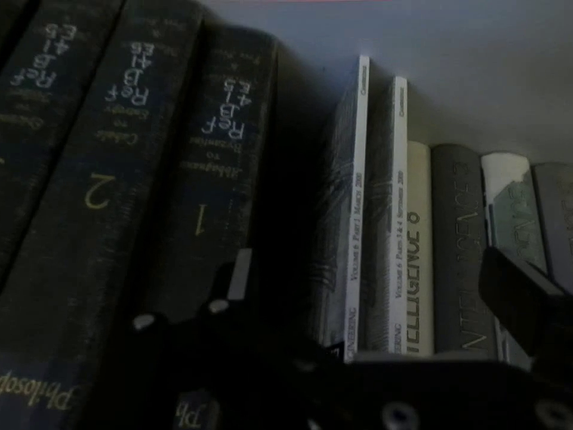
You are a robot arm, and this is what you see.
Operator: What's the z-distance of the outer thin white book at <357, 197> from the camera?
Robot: 20.6 cm.
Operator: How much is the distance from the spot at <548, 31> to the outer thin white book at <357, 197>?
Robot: 13.7 cm.
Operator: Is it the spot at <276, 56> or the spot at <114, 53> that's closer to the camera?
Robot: The spot at <114, 53>.
